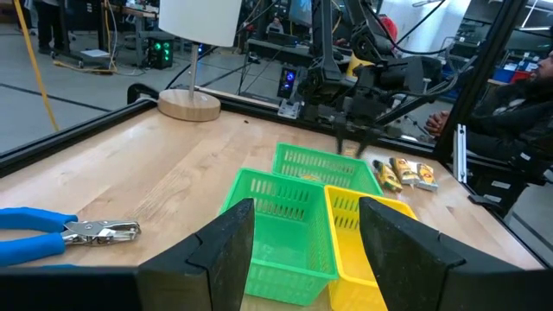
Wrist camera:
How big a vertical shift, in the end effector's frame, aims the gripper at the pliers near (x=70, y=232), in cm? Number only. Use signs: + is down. 9.9
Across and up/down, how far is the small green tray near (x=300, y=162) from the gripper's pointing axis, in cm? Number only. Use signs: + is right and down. [2.5, 11.2]
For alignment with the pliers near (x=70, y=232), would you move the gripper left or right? left
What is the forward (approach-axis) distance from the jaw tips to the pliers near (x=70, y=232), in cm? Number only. 12.5
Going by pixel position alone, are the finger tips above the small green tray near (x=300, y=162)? No.
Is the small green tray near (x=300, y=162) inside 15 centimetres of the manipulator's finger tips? No.
